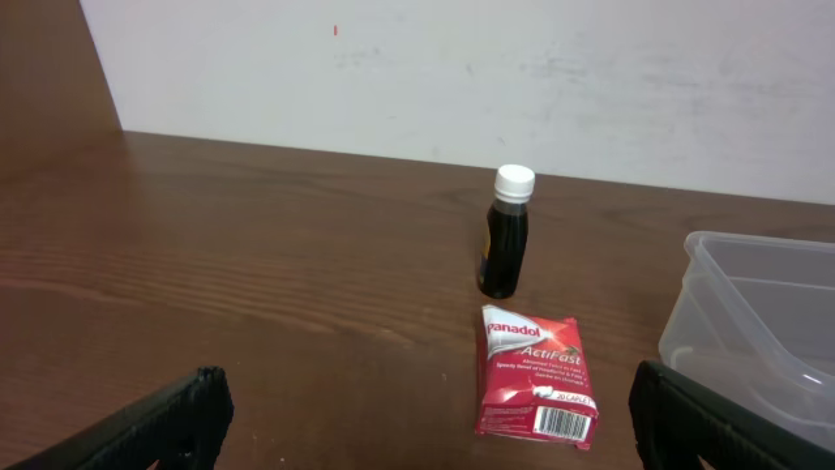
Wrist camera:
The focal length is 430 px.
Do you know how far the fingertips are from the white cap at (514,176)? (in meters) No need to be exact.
about 0.25 meters

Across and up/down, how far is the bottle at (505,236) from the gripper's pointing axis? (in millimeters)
68 millimeters right, then 77 millimeters down

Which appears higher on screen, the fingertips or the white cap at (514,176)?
the white cap at (514,176)

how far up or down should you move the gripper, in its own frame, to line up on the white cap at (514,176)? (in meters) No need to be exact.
0.03 meters down

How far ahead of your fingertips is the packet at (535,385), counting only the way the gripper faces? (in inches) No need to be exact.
about 5 inches

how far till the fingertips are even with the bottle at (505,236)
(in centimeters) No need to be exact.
about 23 centimeters

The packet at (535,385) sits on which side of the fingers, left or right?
right

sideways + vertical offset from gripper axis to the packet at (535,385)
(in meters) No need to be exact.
0.07 meters right, then 0.12 meters down

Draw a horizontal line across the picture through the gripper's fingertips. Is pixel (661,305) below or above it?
above

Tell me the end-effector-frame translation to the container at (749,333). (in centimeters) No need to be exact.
17 centimeters right, then 7 centimeters down, then 11 centimeters forward

